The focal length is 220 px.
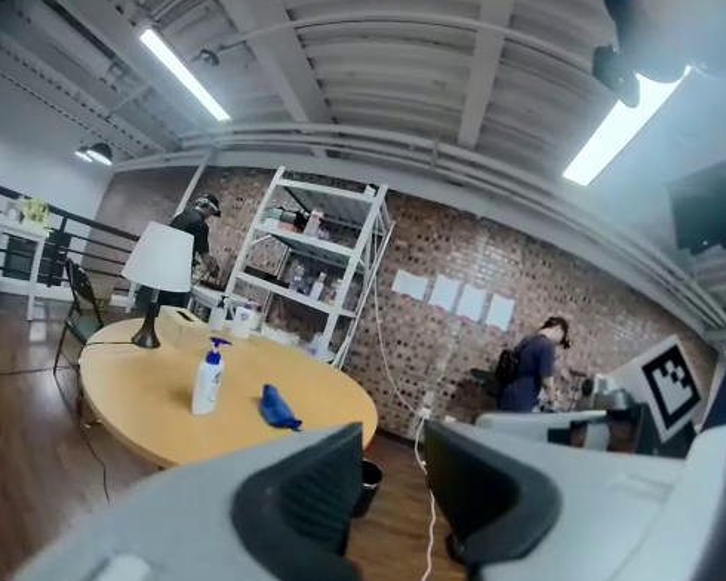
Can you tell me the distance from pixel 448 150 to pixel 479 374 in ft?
6.486

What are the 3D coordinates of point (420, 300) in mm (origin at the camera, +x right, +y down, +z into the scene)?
(516, 83, 1976)

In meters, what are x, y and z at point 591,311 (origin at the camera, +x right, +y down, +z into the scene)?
(2.256, 0.158, 1.556)

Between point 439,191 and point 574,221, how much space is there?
1394mm

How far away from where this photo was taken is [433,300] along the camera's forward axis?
194.9 centimetres

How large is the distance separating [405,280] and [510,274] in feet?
3.343

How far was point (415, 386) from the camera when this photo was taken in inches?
69.12

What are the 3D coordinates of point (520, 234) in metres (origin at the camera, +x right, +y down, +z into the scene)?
(1.597, -0.608, 1.955)

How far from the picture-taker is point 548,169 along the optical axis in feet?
5.098

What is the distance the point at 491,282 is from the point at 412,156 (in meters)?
1.441

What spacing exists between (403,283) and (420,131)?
1.522 meters

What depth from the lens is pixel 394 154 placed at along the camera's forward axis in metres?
2.145

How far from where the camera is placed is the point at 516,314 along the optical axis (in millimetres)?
1740

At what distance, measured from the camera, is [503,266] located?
190.1 cm

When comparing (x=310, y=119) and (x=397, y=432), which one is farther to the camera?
(x=310, y=119)

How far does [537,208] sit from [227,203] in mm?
3912

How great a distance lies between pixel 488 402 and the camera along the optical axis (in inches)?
61.83

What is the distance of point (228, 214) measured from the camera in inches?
116.85

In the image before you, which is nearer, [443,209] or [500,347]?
[500,347]

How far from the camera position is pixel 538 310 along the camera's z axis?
5.582ft
